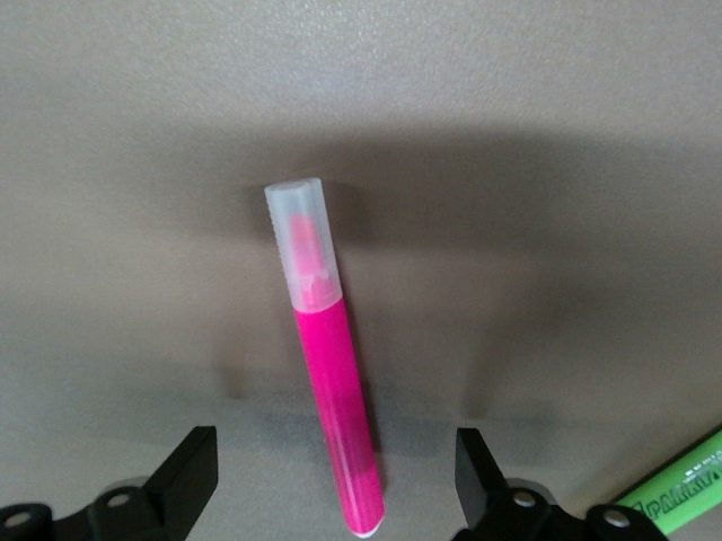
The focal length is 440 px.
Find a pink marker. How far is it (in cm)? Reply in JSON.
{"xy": [297, 205], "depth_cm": 11.7}
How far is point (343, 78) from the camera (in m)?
0.109
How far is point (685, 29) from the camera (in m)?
0.100
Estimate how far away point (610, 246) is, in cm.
12.1
